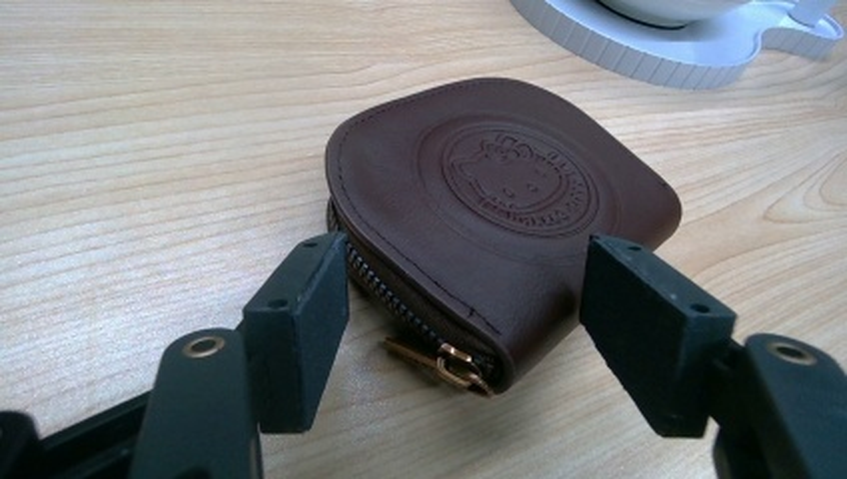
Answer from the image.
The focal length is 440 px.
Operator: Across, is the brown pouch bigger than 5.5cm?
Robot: yes
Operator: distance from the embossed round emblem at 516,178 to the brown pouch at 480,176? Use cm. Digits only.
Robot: 1
